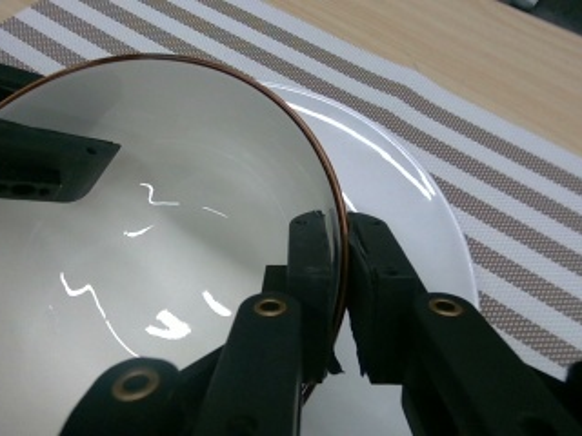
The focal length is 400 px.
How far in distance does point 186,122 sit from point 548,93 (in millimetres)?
226

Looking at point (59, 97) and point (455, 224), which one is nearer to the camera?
point (59, 97)

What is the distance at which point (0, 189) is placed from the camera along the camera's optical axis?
0.308 feet

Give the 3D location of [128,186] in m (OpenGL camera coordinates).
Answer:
(-0.060, 0.012, -0.148)

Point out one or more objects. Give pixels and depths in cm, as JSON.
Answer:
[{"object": "bowl", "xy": [151, 226], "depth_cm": 15.7}]

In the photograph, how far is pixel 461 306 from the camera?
68 millimetres

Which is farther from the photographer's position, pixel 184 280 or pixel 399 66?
pixel 399 66

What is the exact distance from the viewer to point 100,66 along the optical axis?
9.6cm

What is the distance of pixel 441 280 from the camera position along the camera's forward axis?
0.530 feet

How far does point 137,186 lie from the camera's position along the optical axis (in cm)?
14.9

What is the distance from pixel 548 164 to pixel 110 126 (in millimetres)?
214

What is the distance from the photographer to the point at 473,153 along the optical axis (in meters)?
0.210

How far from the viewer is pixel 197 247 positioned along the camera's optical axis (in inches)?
6.14

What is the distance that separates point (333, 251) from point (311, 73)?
16.7cm

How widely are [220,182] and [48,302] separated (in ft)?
0.239

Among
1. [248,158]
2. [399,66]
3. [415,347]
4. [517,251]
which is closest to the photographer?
[415,347]

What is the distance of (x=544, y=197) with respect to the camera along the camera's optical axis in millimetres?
199

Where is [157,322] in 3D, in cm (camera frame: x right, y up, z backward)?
(-4.9, -3.9, -14.6)
